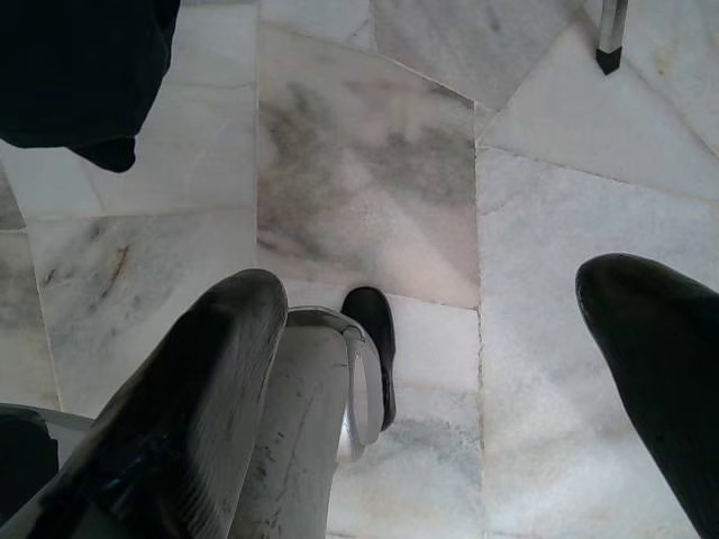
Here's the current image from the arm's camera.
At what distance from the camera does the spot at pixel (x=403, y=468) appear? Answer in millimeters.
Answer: 612 mm
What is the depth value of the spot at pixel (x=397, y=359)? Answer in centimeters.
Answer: 61.5 cm
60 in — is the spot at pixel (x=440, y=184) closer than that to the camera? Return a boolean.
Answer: true
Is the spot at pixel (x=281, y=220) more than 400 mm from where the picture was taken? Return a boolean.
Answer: true
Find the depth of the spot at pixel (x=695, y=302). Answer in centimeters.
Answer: 7.1 cm
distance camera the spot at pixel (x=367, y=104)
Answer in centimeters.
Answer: 62.9 cm
